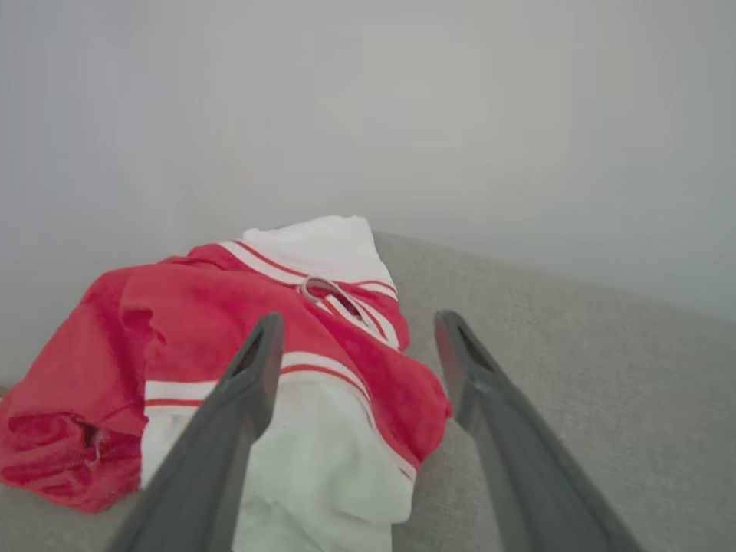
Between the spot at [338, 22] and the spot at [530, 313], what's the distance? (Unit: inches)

12.0 in

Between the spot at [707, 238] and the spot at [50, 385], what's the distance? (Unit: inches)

20.3 in

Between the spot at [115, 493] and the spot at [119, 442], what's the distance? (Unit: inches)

1.1 in

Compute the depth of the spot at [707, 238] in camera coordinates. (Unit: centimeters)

34.7 cm

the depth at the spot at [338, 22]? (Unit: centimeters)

33.2 cm

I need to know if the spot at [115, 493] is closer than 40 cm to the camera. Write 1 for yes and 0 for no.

1

